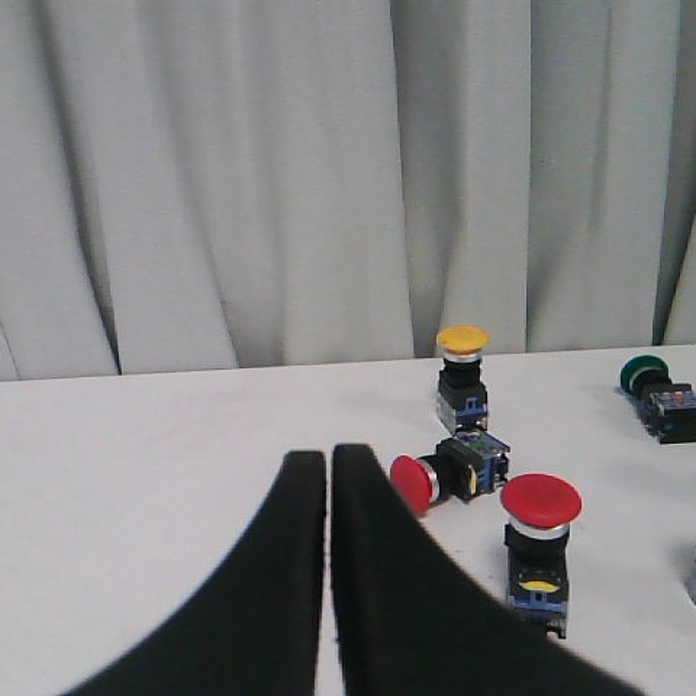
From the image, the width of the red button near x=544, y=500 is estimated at 3.7 cm.
